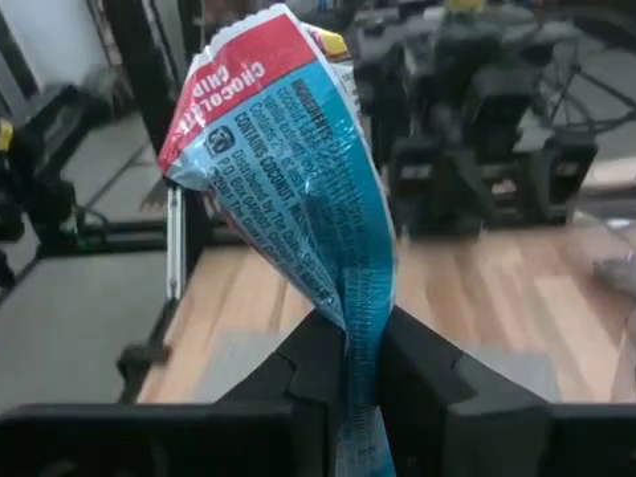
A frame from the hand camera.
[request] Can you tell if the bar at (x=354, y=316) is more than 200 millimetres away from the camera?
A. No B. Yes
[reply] A. No
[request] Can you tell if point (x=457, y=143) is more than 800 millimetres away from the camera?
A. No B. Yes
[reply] A. No
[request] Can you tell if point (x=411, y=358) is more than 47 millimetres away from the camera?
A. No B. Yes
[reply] B. Yes
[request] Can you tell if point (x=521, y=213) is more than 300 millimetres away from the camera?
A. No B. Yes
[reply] B. Yes
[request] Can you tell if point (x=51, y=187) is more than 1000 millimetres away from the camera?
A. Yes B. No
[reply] B. No
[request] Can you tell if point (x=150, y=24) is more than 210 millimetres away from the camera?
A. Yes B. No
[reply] A. Yes
